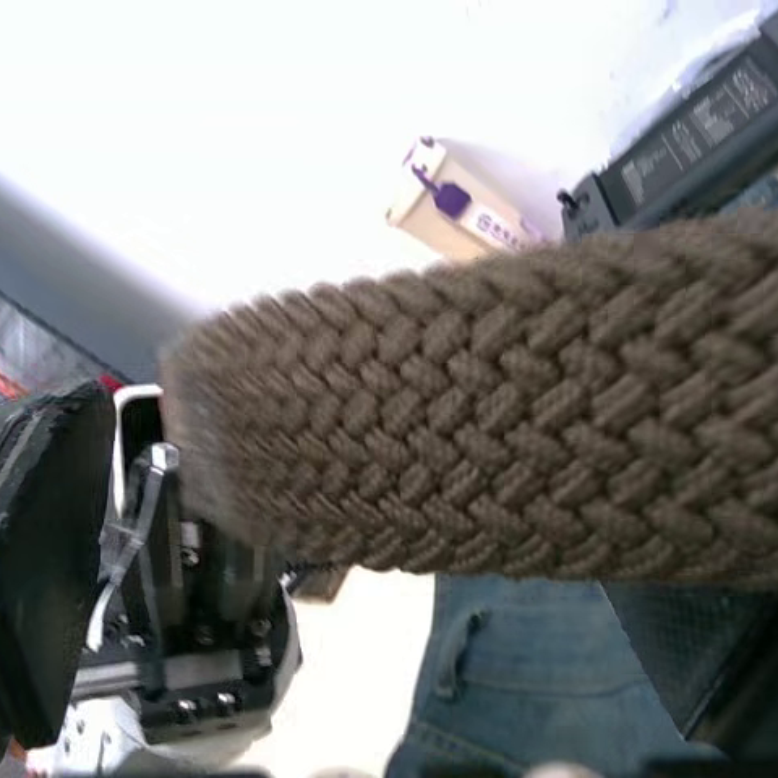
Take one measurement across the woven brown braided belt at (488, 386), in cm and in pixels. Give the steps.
Physical span ≈ 2.7 cm
Edges: (488, 260), (488, 571)
Span in pixels = 571 - 260 = 311 px
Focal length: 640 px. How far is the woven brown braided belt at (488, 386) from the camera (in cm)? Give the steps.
Distance from the camera = focal length · physical span / span in pixels = 640 · 2.7 / 311 = 5.6 cm
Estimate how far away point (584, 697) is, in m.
0.291
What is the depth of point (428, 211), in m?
0.628
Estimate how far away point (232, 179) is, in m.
0.822
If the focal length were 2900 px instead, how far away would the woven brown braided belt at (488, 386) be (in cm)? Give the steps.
Distance from the camera = focal length · physical span / span in pixels = 2900 · 2.7 / 311 = 25.2 cm
